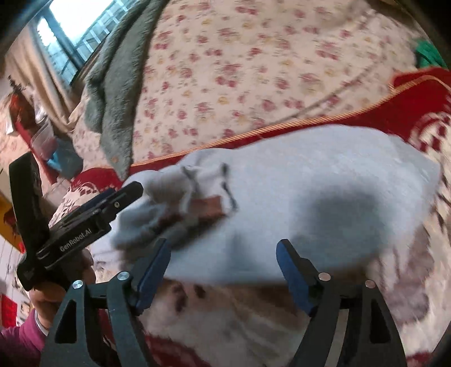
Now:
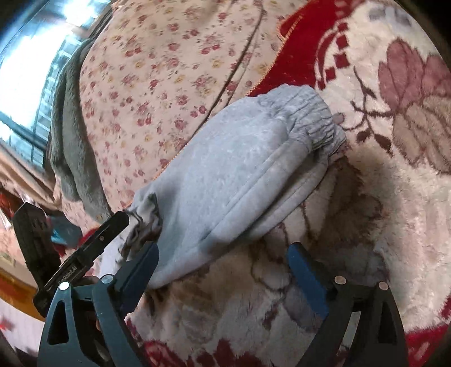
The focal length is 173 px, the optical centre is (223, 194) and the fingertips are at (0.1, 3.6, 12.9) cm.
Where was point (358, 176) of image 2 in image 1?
[428, 237]
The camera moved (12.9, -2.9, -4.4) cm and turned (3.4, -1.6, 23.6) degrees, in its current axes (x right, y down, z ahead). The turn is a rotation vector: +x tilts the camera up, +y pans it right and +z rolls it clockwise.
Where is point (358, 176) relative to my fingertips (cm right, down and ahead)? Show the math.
In image 1: (428, 237)
Lens distortion: too large to triangulate
Estimated depth ≈ 11.9 cm
Right of the camera ≈ 12.1 cm
Down from the camera ≈ -1.6 cm
From the fingertips = (right, down, depth) - fingertips = (12.1, -1.6, 11.9) - (0.1, 3.6, 12.9) = (12.0, -5.2, -1.0) cm
Is that point where the fingertips would close? no
